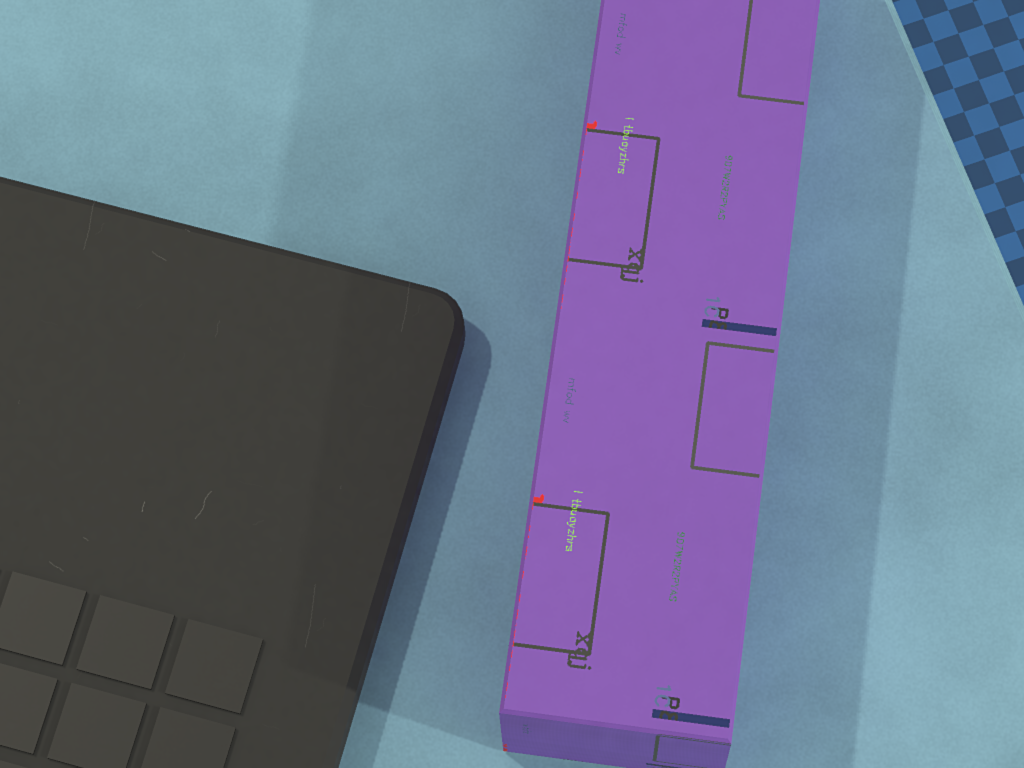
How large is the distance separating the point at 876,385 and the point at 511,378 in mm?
78

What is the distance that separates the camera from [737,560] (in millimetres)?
599

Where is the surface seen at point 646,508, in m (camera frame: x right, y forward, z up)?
(0.027, 0.603, -0.025)

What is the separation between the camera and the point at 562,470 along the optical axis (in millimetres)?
605

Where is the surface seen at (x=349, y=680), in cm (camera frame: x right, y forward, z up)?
(-3.3, 62.2, -6.0)

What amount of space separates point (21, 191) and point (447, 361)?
0.327ft

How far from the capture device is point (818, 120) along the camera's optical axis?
2.200ft

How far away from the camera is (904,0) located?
166.1 cm

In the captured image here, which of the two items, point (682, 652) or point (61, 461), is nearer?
point (682, 652)

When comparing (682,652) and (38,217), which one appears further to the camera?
(38,217)

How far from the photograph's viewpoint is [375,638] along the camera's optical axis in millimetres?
632

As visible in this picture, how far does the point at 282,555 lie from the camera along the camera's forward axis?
630mm

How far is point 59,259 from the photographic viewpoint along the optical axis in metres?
0.651

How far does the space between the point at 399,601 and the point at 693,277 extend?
9.3 cm

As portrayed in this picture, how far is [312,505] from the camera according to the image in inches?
24.94

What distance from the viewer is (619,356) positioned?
0.612 metres

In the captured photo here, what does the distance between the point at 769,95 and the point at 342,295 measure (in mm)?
99

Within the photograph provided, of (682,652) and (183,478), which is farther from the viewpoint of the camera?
(183,478)

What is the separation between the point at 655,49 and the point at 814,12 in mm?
34

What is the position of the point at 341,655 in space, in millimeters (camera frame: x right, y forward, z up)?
(-35, 624, -55)

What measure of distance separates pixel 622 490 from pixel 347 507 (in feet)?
0.208
